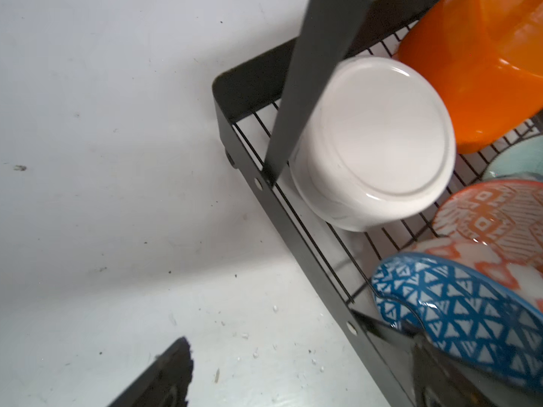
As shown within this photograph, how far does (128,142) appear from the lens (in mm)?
208

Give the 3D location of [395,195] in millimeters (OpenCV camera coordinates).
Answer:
(72, -4, 139)

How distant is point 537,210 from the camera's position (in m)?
0.165

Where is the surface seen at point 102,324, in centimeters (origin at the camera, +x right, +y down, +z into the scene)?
(-11.0, 7.6, 18.1)

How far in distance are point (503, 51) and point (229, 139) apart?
0.175 m

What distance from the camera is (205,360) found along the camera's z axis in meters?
0.182

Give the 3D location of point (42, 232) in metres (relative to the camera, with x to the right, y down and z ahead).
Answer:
(-0.153, 0.019, 0.190)

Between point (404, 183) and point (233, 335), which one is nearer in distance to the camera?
point (404, 183)

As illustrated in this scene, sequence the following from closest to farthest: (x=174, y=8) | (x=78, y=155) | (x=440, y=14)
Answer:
(x=440, y=14), (x=78, y=155), (x=174, y=8)

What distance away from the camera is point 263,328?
18.9cm

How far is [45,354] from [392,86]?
0.887 ft

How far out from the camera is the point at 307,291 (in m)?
0.198

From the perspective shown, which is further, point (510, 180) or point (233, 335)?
point (233, 335)

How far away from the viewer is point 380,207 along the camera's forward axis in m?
0.139

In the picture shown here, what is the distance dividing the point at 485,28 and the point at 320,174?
13.0 cm

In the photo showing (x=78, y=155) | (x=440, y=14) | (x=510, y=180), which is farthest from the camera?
(x=78, y=155)

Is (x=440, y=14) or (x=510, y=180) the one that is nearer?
(x=510, y=180)

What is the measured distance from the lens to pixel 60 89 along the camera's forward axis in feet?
0.691

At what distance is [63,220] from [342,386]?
23.1 cm

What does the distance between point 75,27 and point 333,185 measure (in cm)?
24.2

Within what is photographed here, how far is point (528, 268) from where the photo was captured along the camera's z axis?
0.350 feet

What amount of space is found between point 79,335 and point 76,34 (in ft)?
0.700

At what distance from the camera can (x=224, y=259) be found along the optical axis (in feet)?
0.646
